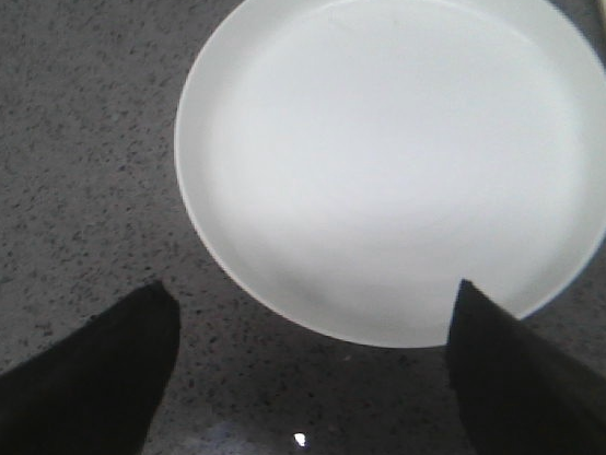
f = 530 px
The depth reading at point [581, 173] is 22.9 centimeters.
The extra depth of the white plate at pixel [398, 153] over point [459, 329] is 13.0 centimeters.
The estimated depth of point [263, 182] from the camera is 24.6 centimeters.
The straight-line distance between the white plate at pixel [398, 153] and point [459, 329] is 14.2 centimeters.
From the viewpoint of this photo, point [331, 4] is 27.0 centimeters away.
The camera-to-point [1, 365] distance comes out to 23.5 centimeters.
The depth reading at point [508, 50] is 25.0 centimeters.
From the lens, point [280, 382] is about 21.8 centimeters away.
